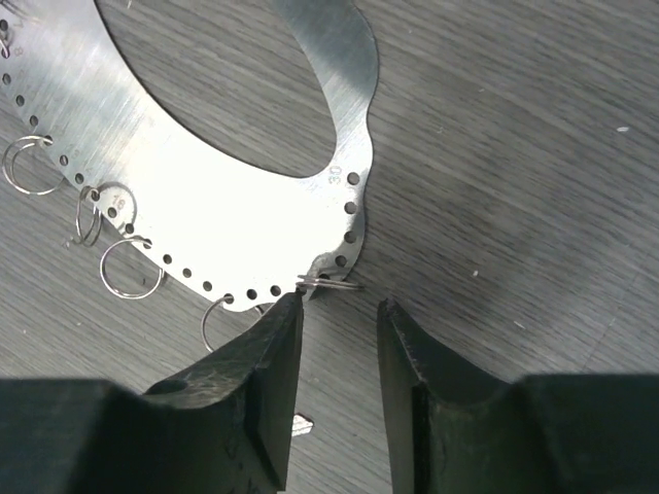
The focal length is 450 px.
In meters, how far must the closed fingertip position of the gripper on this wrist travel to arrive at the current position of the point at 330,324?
0.01

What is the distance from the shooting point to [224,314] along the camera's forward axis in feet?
0.57

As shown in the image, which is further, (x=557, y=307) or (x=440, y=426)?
(x=557, y=307)

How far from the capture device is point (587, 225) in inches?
5.06

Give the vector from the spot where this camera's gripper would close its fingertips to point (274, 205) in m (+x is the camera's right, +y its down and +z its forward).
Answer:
(-0.022, -0.034, 0.008)

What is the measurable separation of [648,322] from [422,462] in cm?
10.7

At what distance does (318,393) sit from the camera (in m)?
0.17

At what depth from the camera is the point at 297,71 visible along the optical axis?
0.15 m

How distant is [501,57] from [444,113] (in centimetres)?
2.2

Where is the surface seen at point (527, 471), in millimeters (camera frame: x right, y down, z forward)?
(15, 17, 33)

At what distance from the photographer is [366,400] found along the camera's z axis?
16.2cm

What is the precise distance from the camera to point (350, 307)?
0.513 feet

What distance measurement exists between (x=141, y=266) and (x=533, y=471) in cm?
17.3

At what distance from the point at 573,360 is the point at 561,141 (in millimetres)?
68

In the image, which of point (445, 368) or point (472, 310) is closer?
point (445, 368)

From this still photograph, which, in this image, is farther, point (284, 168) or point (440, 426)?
point (284, 168)

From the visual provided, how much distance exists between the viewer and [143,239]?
6.94 inches

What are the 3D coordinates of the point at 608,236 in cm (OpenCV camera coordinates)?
(8.2, -0.3, 12.7)

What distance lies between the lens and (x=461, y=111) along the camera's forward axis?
0.436 ft

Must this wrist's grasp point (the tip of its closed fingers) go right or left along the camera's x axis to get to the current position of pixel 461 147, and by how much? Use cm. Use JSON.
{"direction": "right", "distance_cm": 3.8}

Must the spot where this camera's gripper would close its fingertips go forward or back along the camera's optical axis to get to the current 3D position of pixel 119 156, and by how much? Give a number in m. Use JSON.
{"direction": "forward", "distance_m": 0.022}

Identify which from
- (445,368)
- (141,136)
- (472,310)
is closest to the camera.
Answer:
(445,368)

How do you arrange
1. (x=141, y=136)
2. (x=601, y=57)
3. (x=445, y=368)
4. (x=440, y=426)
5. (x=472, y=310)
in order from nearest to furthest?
(x=440, y=426)
(x=445, y=368)
(x=601, y=57)
(x=472, y=310)
(x=141, y=136)

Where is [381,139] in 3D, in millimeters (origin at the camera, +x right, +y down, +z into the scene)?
(17, -34, 142)

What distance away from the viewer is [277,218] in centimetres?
15.8

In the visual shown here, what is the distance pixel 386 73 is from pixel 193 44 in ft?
0.23

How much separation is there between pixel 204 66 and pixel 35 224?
10.4 cm
